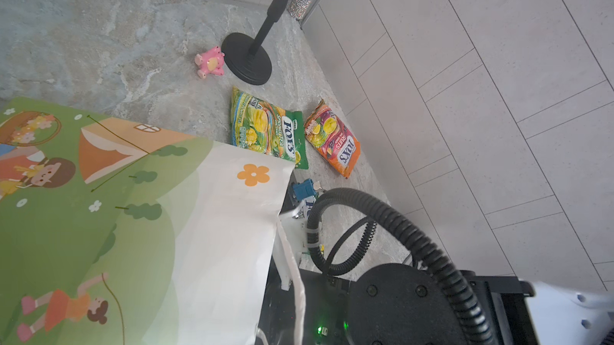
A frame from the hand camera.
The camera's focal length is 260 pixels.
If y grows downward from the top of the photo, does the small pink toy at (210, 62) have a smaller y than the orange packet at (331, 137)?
Yes
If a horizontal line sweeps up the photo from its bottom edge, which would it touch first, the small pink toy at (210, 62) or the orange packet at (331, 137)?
The orange packet
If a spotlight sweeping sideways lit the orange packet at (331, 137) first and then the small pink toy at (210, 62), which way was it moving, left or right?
Left
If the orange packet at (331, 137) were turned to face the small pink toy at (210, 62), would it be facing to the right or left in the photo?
Left
